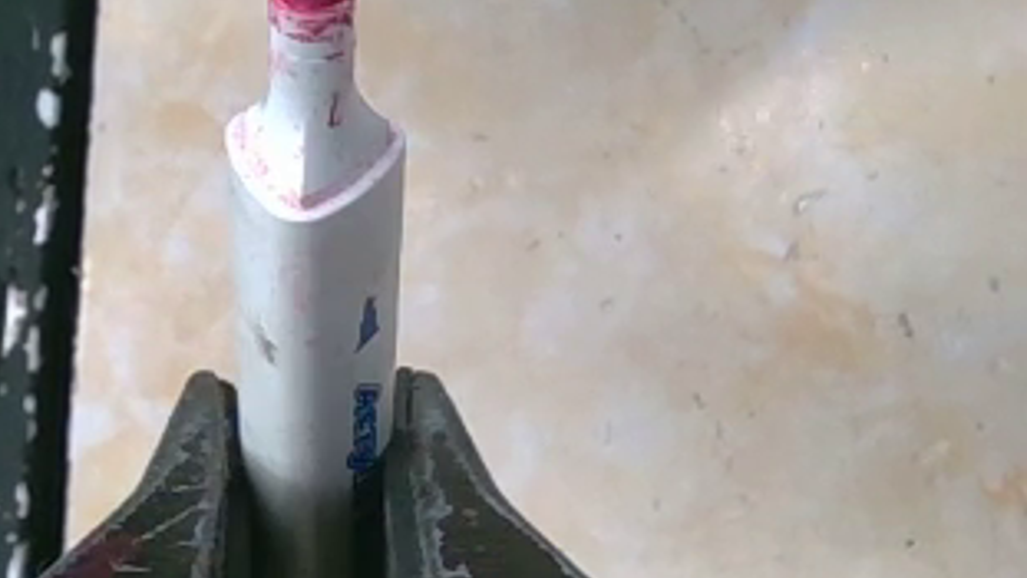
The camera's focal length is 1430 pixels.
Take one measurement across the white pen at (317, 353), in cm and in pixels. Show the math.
True size ≈ 1.2 cm
Opposite edges: (239, 353), (394, 353)
Size in the image = 394 - 239 = 155 px
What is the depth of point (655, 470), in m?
0.287
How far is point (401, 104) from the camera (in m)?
0.344
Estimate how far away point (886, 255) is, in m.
0.285
